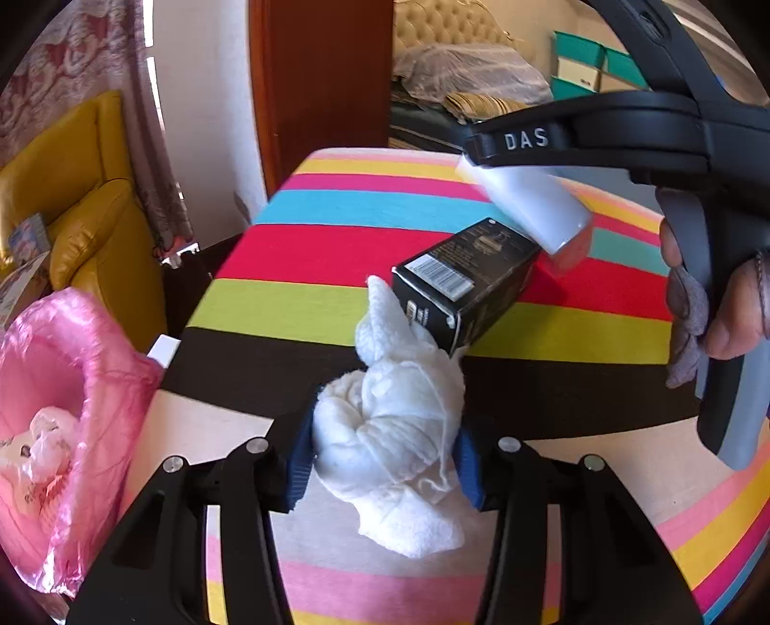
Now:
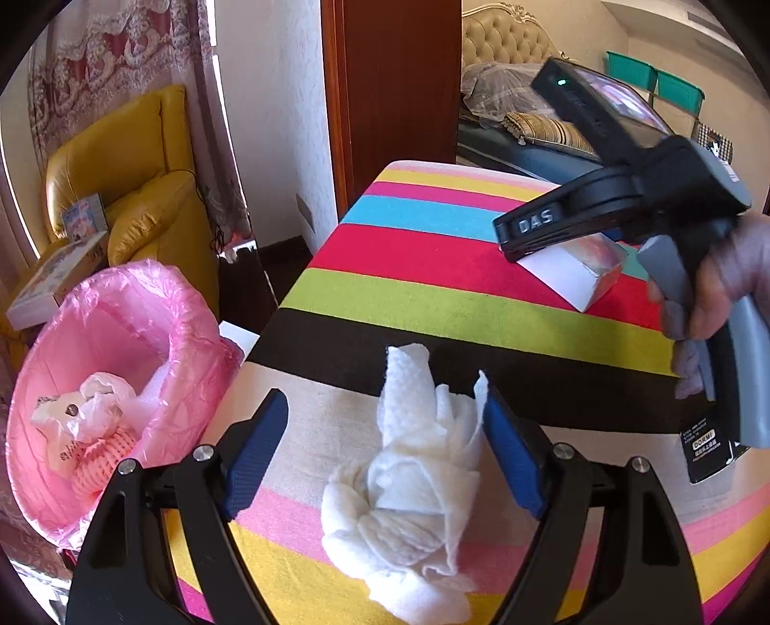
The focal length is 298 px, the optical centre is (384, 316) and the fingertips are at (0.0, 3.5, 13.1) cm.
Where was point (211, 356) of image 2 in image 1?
[125, 388]
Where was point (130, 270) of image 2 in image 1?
[54, 302]
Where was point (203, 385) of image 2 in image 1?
[122, 418]
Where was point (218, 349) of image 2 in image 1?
[132, 378]
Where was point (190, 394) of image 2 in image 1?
[108, 431]
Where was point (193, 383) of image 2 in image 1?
[107, 420]
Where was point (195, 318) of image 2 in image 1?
[104, 350]
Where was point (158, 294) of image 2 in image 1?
[80, 324]
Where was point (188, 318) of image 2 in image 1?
[97, 352]
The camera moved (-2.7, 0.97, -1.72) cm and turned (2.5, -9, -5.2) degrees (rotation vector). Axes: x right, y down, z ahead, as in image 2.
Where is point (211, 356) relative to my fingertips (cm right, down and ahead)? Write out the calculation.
Match in image 1: (125, 388)
Lens distortion: too large to triangulate
Estimated depth ≈ 14.8 cm
Right of the camera ≈ -9.8 cm
Down from the camera ≈ 2.3 cm
From the fingertips = (right, down, depth) - fingertips = (-9.8, 2.3, 14.8) - (0.0, 3.5, 13.1) = (-9.8, -1.2, 1.7) cm
Is that point where the fingertips would close? no
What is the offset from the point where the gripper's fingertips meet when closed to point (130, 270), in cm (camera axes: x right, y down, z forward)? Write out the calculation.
Match in image 1: (54, 302)
Lens distortion: too large to triangulate
Estimated depth ≈ 18.3 cm
Right of the camera ≈ -21.7 cm
Down from the camera ≈ -3.9 cm
From the fingertips = (right, down, depth) - fingertips = (-21.7, -3.9, 18.3) - (0.0, 3.5, 13.1) = (-21.7, -7.4, 5.2) cm
Is that point where the fingertips would close? no
